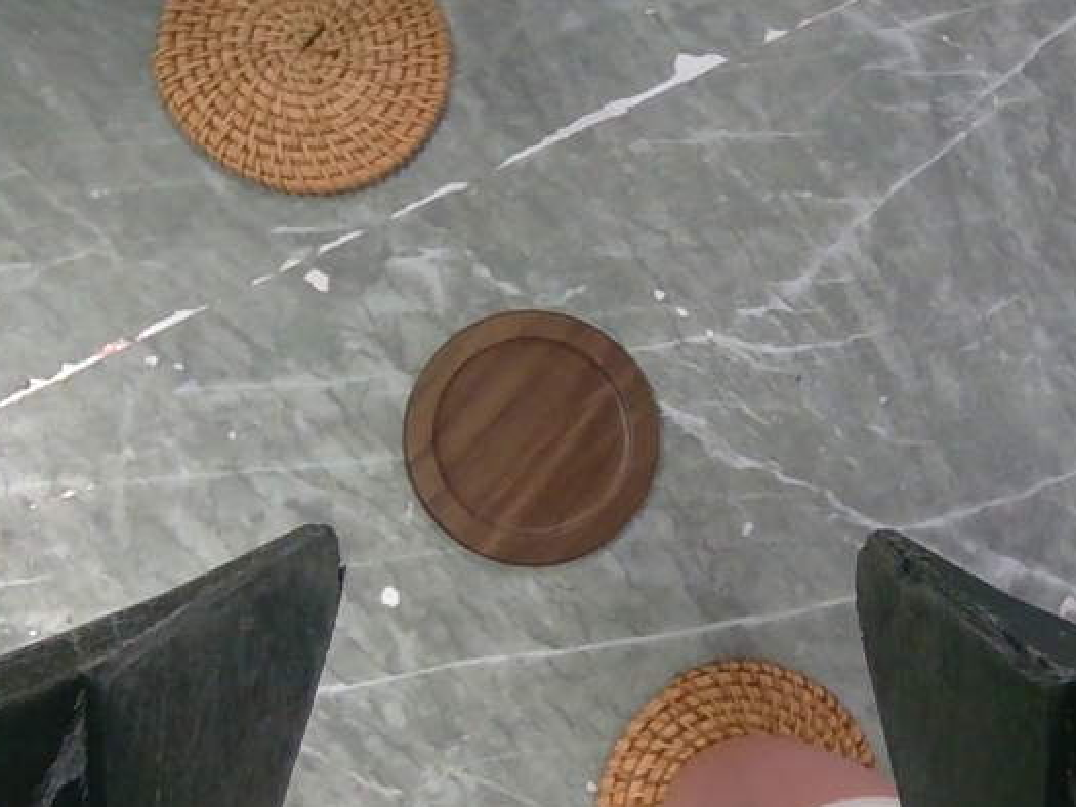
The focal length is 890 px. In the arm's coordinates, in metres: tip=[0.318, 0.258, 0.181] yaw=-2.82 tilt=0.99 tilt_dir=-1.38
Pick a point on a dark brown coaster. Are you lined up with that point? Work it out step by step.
Dark brown coaster: at (533, 441)
Where the gripper would land, going straight down: (523, 540)
Gap right in the picture ≈ 0.003 m
Gap up in the picture ≈ 0.035 m
Picture right, in the arm's axes = (cos(yaw), sin(yaw)) = (cos(-2.82), sin(-2.82)) = (-0.949, -0.316)
Picture up, in the arm's axes = (-sin(yaw), cos(yaw)) = (0.316, -0.949)
Move = gap right · picture right + gap up · picture up = 0.003 · (-0.949, -0.316) + 0.035 · (0.316, -0.949) = (0.008, -0.034) m
New position = tip + move = (0.318, 0.258) + (0.008, -0.034) = (0.326, 0.224) m
Distance to move = √(0.008² + (-0.034)²) = 0.035 m
Lined up (within 0.02 m)? 0.035 ≥ 0.02, so no
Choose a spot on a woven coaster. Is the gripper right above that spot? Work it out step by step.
Woven coaster: at (304, 41)
Where the gripper would land, going straight down: (523, 540)
Gap right in the picture ≈ -0.078 m
Gap up in the picture ≈ 0.173 m
Picture right, in the arm's axes = (cos(yaw), sin(yaw)) = (cos(-2.82), sin(-2.82)) = (-0.949, -0.316)
Picture up, in the arm's axes = (-sin(yaw), cos(yaw)) = (0.316, -0.949)
Move = gap right · picture right + gap up · picture up = -0.078 · (-0.949, -0.316) + 0.173 · (0.316, -0.949) = (0.129, -0.140) m
New position = tip + move = (0.318, 0.258) + (0.129, -0.140) = (0.447, 0.118) m
Distance to move = √(0.129² + (-0.140)²) = 0.190 m
Lined up (within 0.02 m)? 0.190 ≥ 0.02, so no
